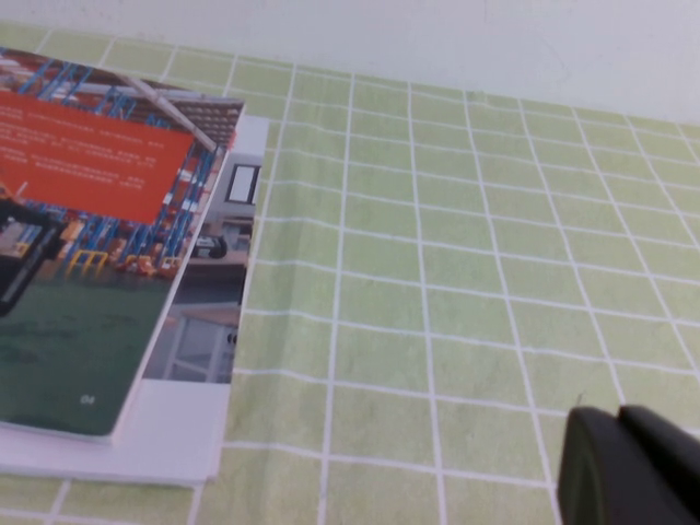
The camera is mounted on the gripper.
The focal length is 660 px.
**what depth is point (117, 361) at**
Roughly 11.3 inches.

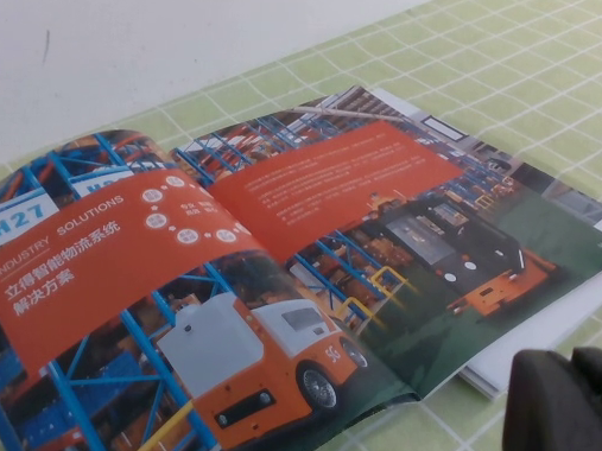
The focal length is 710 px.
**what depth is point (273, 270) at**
Roughly 17.8 inches.

